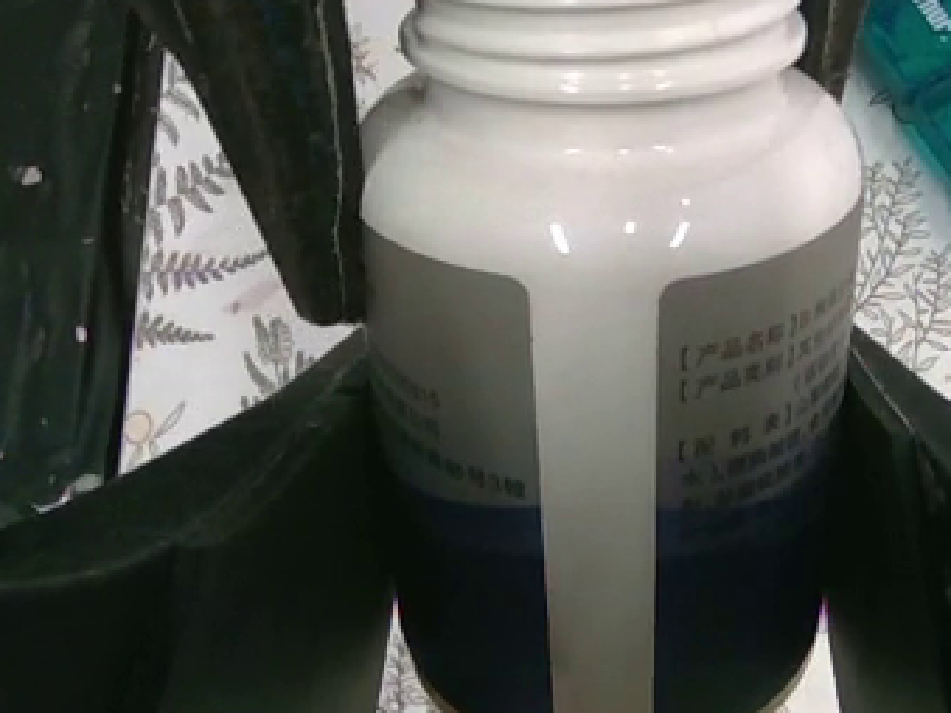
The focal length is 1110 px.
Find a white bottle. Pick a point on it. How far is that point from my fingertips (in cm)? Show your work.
Where the fingertips would meet: at (613, 337), depth ≈ 14.9 cm
White bottle: at (612, 203), depth ≈ 8.9 cm
Ahead = object depth − fingertip depth = 8.9 − 14.9 = -6.0 cm
Right of the fingertips ≈ 0.0 cm
Down from the fingertips ≈ -1.8 cm
Total distance = √(ahead² + right² + down²) = √((-6.0)² + 0.0² + (-1.8)²) = 6.3 cm
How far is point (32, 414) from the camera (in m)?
0.30
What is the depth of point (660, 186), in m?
0.09
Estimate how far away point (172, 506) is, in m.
0.08
